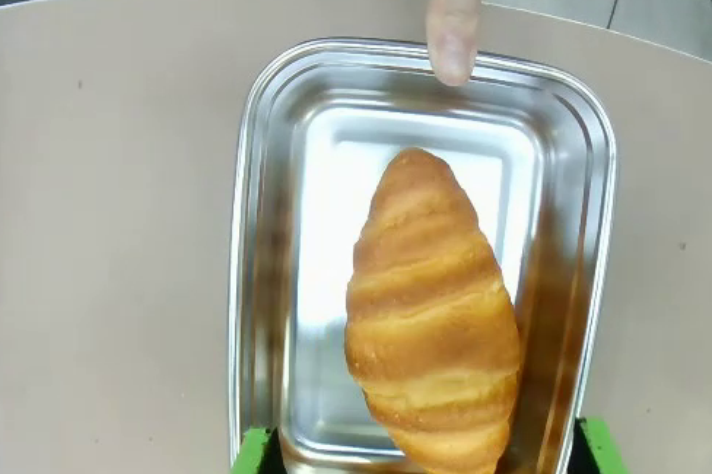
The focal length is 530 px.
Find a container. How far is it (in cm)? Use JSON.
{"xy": [524, 136], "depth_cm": 21.4}
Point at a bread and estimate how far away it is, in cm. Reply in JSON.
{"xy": [431, 333], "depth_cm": 18.5}
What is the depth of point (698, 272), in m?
0.24
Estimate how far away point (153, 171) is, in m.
0.21
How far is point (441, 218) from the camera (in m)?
0.19
